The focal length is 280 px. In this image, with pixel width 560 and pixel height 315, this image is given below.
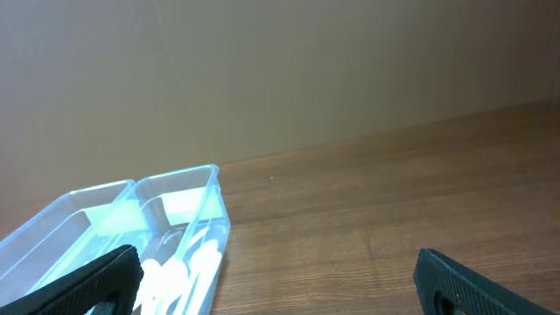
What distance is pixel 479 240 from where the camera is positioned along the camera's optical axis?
30.8 cm

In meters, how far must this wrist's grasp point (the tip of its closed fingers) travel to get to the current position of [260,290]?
0.249

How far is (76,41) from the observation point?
1.772 feet

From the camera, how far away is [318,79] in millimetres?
563

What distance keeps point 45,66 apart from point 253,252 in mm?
564

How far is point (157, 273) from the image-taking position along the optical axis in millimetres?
370

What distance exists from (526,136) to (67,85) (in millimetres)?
867

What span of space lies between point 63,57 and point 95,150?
0.678 feet

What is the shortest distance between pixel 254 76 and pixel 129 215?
0.335 metres

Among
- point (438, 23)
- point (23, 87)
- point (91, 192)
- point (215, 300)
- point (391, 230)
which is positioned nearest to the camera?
point (215, 300)

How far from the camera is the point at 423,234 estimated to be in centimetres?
33.3

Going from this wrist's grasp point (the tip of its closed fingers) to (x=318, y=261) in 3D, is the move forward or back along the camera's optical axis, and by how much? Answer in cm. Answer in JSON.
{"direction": "forward", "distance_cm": 23.9}

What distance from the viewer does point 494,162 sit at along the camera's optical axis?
16.84 inches

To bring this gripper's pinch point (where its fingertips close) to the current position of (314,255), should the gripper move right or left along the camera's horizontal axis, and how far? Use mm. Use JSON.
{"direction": "right", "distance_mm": 45}

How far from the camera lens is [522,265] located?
27.1 cm

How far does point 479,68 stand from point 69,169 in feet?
3.026

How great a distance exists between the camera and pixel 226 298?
1.034ft

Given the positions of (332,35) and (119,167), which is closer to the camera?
(332,35)

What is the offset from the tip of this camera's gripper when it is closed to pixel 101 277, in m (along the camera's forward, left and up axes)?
(-0.020, 0.046, 0.003)

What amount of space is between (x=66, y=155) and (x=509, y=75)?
96.9 centimetres

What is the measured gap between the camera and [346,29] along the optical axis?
20.42 inches

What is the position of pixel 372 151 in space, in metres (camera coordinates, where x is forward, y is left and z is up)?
(0.544, -0.182, 0.009)

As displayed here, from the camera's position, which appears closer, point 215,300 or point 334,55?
point 215,300

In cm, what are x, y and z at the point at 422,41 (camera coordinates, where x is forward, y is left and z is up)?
(52.6, -27.0, 21.5)

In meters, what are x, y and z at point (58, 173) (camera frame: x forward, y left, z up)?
(0.681, 0.531, -0.041)

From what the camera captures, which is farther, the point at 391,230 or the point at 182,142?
the point at 182,142

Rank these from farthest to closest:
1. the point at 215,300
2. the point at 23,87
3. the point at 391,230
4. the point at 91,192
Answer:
the point at 23,87, the point at 91,192, the point at 391,230, the point at 215,300
